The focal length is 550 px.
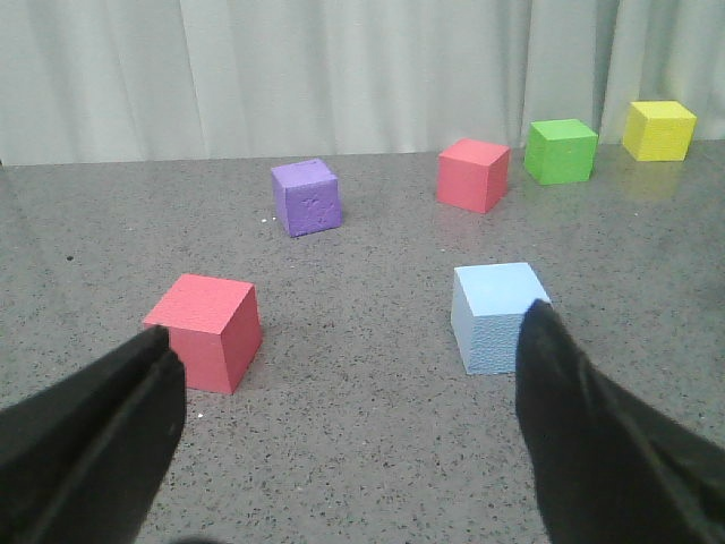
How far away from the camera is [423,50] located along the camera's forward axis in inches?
28.03

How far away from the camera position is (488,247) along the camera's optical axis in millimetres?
570

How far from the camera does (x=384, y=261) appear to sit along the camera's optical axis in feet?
1.822

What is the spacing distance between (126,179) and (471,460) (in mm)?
584

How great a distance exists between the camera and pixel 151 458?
93 mm

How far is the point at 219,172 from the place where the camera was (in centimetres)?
74.6

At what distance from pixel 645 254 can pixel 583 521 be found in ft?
1.726

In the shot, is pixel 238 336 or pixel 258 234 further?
pixel 258 234

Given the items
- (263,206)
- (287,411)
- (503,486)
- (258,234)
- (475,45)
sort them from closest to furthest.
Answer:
1. (503,486)
2. (287,411)
3. (258,234)
4. (263,206)
5. (475,45)

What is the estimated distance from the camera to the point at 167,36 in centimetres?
69.7

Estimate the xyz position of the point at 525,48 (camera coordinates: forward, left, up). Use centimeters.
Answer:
(71.6, -20.7, 25.4)

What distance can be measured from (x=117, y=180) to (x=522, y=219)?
20.39 inches

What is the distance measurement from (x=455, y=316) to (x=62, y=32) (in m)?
0.605

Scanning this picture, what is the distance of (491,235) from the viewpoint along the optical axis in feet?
1.938

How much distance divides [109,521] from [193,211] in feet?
1.986

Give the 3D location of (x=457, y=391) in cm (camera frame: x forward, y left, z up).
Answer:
(40.9, -6.9, -10.6)

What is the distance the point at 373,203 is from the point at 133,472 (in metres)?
0.580

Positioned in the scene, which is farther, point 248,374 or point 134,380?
point 248,374

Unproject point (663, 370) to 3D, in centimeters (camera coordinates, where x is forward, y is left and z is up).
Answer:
(42.2, -22.6, -9.3)

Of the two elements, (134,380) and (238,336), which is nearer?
(134,380)

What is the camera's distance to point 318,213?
59.7cm

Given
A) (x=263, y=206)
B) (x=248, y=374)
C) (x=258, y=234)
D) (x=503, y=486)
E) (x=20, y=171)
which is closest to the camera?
(x=503, y=486)

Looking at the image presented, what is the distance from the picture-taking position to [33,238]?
24.32 inches
